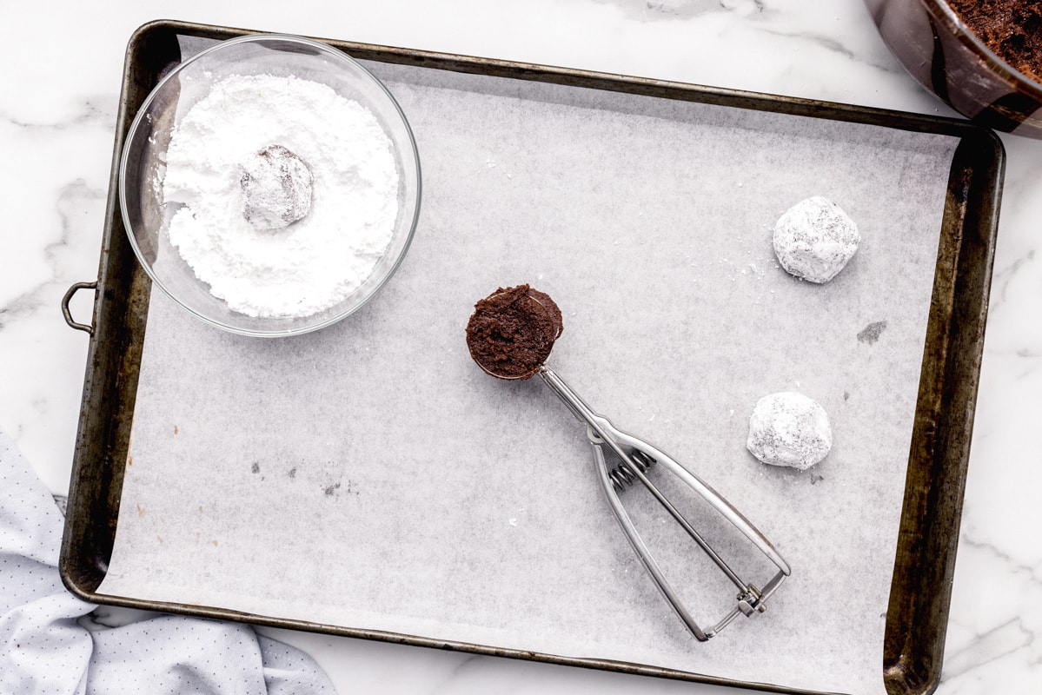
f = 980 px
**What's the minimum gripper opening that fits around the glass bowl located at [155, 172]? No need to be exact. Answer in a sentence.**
The width of the glass bowl located at [155, 172] is 5 in.

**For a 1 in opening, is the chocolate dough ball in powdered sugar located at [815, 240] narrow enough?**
Nope

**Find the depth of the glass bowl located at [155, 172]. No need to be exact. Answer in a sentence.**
The distance from the camera to the glass bowl located at [155, 172] comes out to 17 in.

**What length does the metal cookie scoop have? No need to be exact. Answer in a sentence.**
Based on the photo, the length of the metal cookie scoop is estimated at 7 in.

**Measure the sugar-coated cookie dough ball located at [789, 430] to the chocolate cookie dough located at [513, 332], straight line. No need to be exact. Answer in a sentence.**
distance from the sugar-coated cookie dough ball located at [789, 430] to the chocolate cookie dough located at [513, 332] is roughly 5 in

